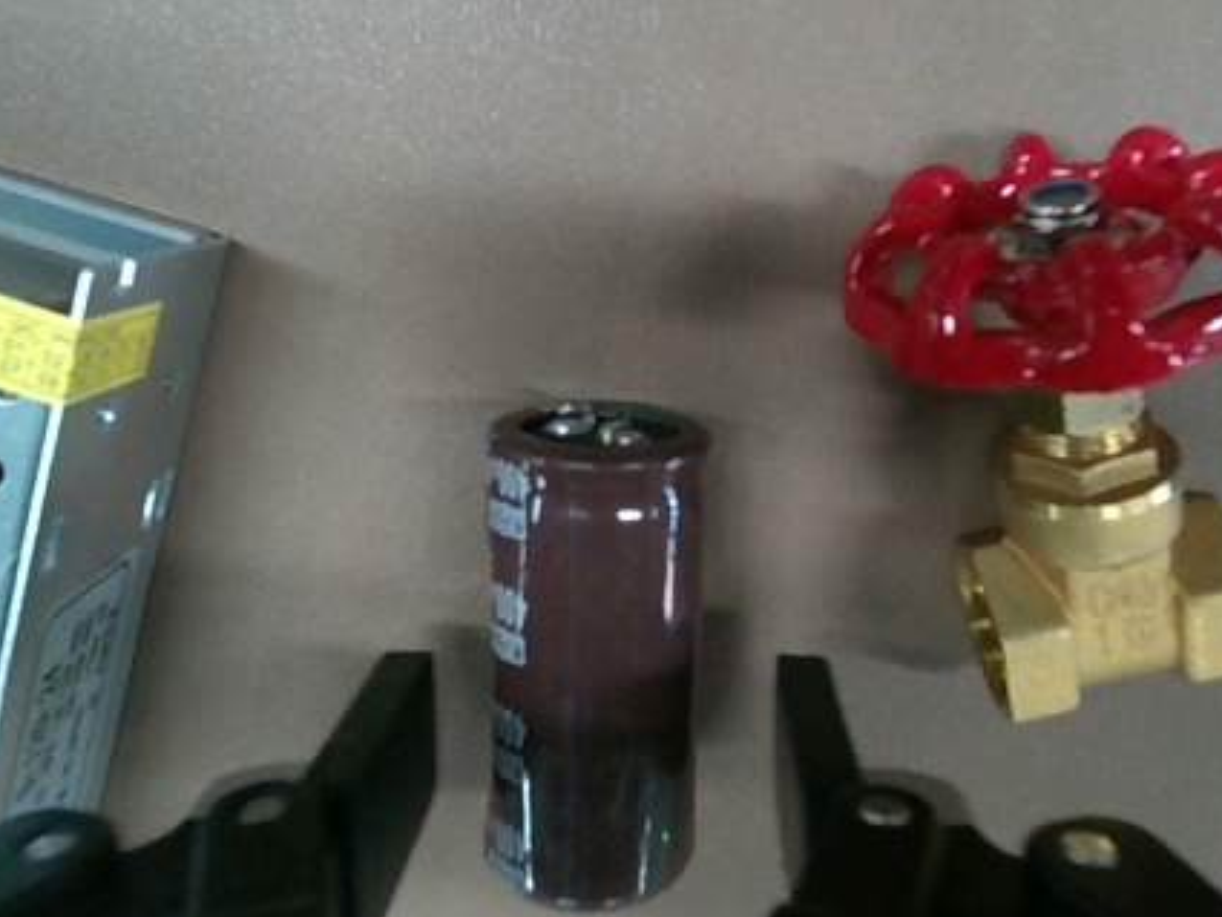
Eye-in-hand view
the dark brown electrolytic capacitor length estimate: 0.07 metres
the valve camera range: 0.12 metres
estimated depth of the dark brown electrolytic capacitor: 0.14 metres
